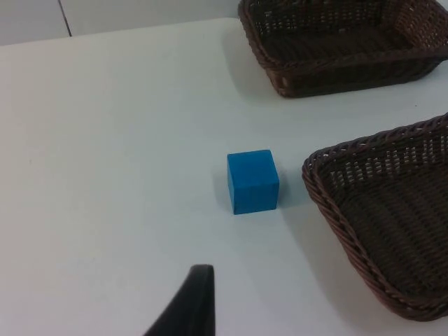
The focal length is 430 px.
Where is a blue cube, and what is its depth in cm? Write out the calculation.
Position in the image: (252, 182)
Edge pixels: (249, 151), (257, 211)
Span in the image = √((257 - 249)² + (211 - 151)²) = 61 px
Physical span ≈ 6.8 cm
Distance from the camera = focal length · physical span / span in the image = 430 · 6.8 / 61 = 47.9 cm
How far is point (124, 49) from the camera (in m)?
0.693
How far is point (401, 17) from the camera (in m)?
0.684
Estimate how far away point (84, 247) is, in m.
0.456
